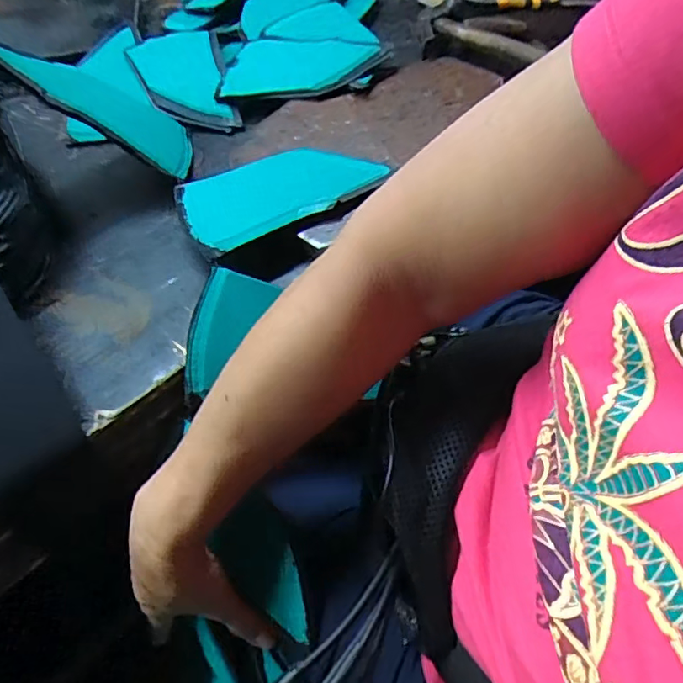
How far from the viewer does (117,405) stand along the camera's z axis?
36.6 cm

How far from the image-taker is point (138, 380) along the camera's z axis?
0.38 metres

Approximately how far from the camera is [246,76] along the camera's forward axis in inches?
21.33

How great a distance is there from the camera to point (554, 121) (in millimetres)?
208

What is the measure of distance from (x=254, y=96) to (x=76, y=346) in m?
0.30

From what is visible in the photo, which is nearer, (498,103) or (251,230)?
(498,103)

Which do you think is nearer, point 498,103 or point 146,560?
point 498,103

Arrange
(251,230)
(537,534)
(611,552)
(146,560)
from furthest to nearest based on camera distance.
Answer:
(251,230)
(146,560)
(537,534)
(611,552)

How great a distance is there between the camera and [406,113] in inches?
19.63

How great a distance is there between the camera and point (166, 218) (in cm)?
47.6

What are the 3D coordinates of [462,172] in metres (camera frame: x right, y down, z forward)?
(0.053, -0.074, 0.240)

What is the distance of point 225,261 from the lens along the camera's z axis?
399mm

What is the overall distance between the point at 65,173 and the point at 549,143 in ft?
1.55

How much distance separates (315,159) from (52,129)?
306 mm

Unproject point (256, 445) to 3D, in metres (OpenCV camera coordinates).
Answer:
(-0.049, 0.060, 0.313)

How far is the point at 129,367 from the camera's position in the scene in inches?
15.23

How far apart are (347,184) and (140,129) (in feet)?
0.64

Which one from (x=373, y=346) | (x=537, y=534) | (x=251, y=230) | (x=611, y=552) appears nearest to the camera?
(x=611, y=552)

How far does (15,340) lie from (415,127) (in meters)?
0.36

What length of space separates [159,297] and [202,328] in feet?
0.20

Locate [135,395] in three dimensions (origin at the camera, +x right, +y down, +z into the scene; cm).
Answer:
(-14.1, 3.7, 37.3)

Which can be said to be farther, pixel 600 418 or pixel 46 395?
pixel 46 395

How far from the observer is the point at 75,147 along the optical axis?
0.55m
